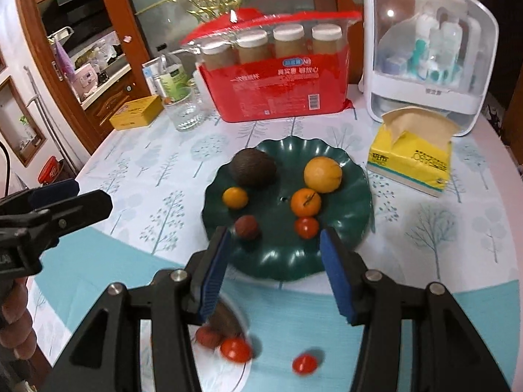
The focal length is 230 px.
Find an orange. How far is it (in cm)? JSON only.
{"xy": [306, 201], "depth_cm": 28.2}
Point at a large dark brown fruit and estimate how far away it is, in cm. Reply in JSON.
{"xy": [252, 168], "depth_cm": 32.5}
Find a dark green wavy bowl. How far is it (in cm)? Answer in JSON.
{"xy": [279, 256], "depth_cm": 27.3}
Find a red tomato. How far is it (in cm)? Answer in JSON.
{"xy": [236, 349], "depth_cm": 18.4}
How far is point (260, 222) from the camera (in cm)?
31.5
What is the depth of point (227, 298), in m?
0.25
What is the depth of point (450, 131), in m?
0.26
